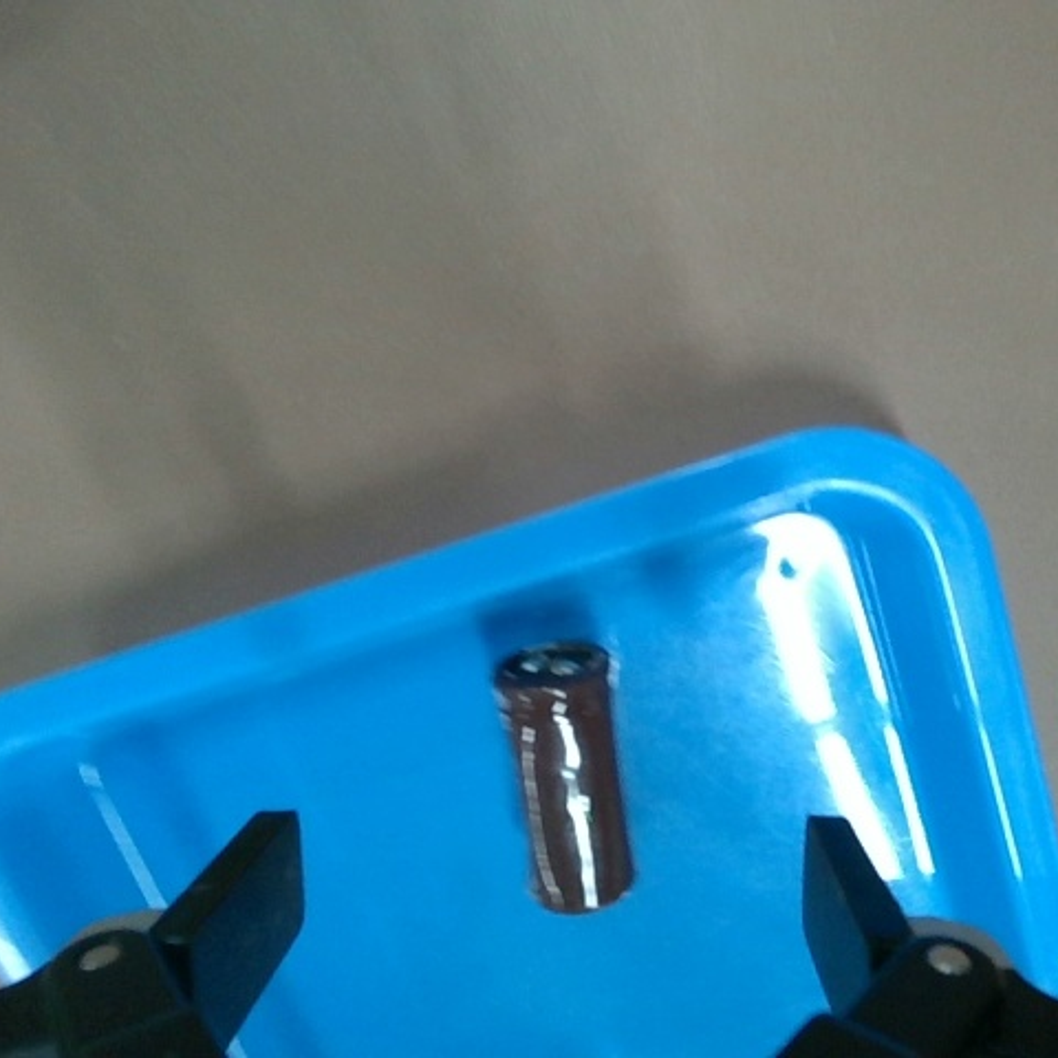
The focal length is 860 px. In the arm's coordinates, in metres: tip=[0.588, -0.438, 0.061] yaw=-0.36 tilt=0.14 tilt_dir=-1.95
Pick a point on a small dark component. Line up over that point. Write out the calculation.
Small dark component: pixel (552, 688)
Spot straight below the gripper: (563, 764)
Error right in the image ≈ -0.003 m
Error up in the image ≈ 0.018 m
Image right, in the arm's axes = (cos(yaw), sin(yaw)) = (cos(-0.36), sin(-0.36)) = (0.936, -0.352)
Image up, in the arm's axes = (-sin(yaw), cos(yaw)) = (0.352, 0.936)
Move = error right × image right + error up × image up = -0.003 × (0.936, -0.352) + 0.018 × (0.352, 0.936) = (0.004, 0.018) m
Target = tip + move = (0.588, -0.438) + (0.004, 0.018) = (0.592, -0.420) m
Length of the move = √(0.004² + 0.018²) = 0.018 m
Already lined up (within 0.02 m)? 0.018 < 0.02, so yes
